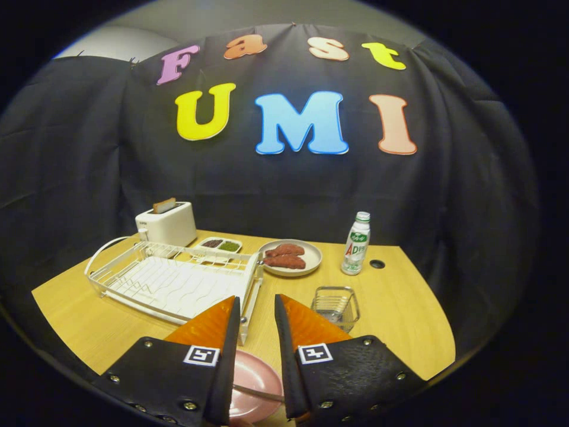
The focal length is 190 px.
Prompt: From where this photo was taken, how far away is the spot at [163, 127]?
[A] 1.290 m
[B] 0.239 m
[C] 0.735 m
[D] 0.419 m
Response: [C]

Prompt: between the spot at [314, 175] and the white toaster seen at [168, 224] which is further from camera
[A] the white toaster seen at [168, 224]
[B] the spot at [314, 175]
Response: [B]

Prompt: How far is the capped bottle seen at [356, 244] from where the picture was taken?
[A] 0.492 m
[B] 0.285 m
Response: [A]

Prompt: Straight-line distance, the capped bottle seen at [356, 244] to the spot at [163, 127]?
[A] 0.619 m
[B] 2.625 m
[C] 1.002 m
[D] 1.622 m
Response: [C]

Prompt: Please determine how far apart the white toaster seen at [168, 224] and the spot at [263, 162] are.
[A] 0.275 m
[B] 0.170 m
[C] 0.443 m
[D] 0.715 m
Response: [C]

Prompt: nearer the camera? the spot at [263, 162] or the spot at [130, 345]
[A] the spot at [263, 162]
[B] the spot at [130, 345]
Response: [B]

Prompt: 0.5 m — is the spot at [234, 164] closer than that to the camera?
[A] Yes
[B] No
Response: [B]

